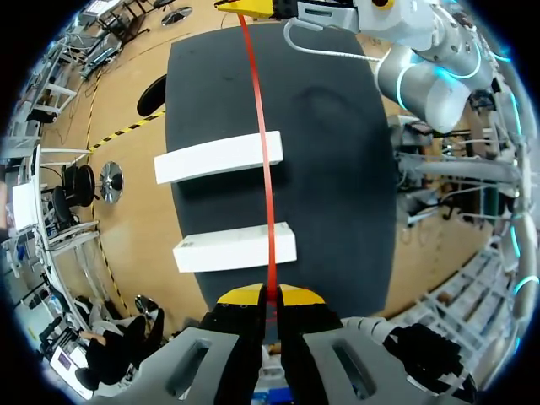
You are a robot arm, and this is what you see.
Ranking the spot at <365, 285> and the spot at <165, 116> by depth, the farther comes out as the spot at <365, 285>.
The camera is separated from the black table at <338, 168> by 47.3 cm.
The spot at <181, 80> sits 38.4 cm from the camera.
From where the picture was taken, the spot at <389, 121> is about 99.1 cm away.
